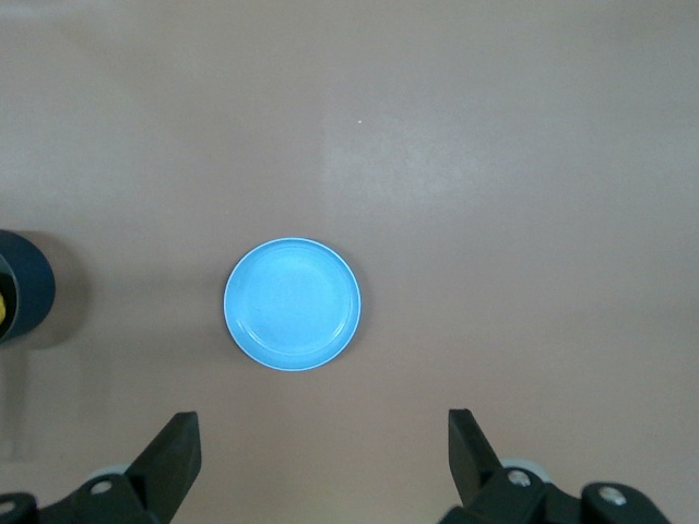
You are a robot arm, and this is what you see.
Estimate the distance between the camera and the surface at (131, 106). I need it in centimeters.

58.5 cm

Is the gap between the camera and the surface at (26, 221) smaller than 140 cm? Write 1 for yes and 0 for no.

1

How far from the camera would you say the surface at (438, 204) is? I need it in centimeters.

62.5 cm

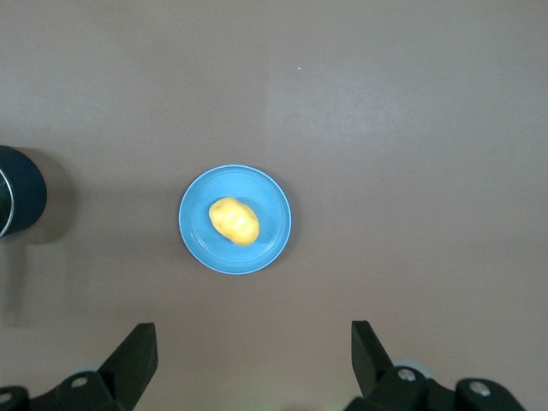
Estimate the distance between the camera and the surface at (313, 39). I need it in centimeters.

54.2 cm

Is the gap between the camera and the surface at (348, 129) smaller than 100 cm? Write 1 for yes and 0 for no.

1

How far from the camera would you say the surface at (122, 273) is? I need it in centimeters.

62.1 cm

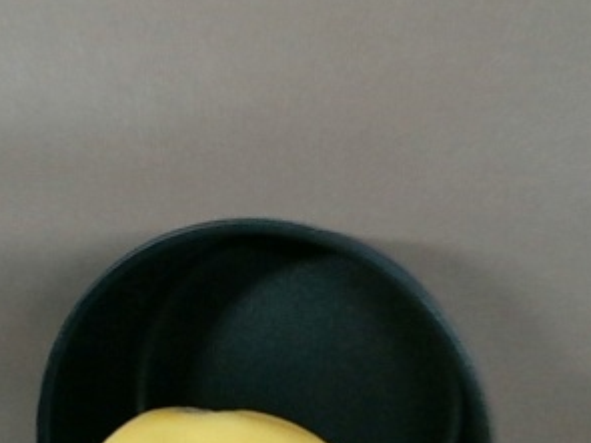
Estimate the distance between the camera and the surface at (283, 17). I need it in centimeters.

35.2 cm

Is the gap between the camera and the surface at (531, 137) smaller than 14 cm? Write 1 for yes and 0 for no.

0

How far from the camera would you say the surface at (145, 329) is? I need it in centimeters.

35.5 cm

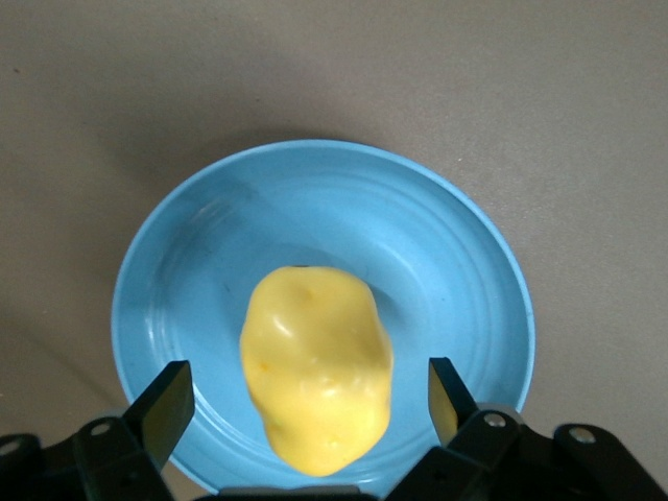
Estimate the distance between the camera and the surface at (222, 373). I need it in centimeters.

19.9 cm

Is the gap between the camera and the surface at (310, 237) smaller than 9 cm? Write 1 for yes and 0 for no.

0

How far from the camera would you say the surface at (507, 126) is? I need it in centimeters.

17.8 cm

